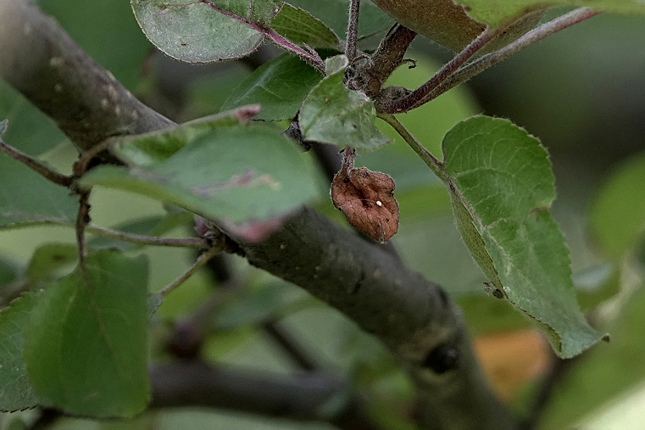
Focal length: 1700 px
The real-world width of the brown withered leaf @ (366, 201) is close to 8 mm.
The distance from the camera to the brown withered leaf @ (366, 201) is 237 mm.
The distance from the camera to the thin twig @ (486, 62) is 235 mm.
